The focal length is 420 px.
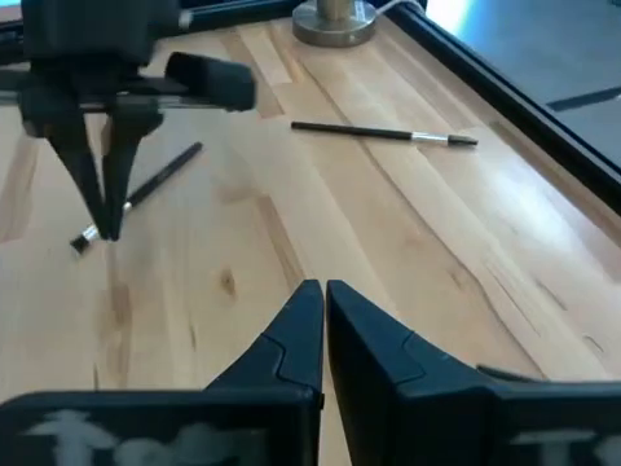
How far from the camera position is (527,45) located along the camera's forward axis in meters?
2.262

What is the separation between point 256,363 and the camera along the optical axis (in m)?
0.065

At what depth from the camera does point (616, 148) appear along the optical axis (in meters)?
1.703

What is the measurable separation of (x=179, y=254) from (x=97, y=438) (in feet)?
0.848

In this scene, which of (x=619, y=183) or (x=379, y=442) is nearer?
(x=379, y=442)

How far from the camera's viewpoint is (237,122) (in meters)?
0.381

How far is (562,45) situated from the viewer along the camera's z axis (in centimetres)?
225.8

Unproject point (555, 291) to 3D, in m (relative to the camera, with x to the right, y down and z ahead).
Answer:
(0.150, 0.036, 0.265)

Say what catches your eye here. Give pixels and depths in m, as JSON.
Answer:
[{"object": "short brush", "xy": [139, 194], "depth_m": 0.316}]

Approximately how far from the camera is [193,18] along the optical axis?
1.628 ft

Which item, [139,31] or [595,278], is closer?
[139,31]

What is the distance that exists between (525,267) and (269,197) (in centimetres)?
18.1

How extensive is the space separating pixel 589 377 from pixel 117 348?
259 millimetres

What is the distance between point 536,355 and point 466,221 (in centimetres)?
10.0

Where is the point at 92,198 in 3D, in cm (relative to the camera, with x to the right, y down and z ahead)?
(-12.5, -2.0, 23.4)

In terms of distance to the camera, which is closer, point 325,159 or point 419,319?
point 419,319

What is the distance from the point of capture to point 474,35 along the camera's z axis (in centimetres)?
233.8

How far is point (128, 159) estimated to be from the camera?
9.36 inches
